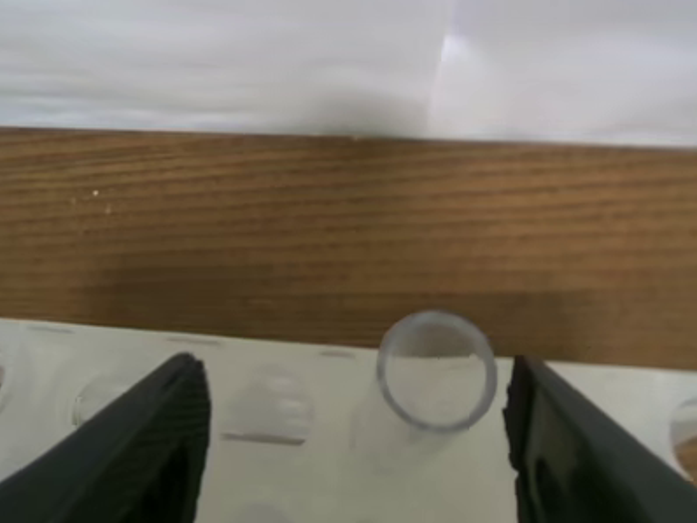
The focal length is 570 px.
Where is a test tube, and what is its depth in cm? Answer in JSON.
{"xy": [433, 389], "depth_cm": 12.0}
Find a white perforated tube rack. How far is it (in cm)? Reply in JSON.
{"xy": [289, 389], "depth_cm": 12.0}
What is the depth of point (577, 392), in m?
0.081
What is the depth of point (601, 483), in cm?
6.2
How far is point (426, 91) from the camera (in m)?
0.253
